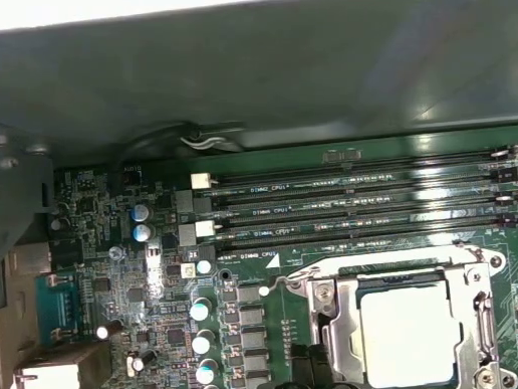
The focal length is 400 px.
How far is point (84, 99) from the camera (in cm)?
10.3
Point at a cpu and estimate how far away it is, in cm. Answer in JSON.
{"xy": [408, 345], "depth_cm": 17.6}
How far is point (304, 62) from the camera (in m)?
0.097
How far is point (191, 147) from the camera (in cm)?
17.7
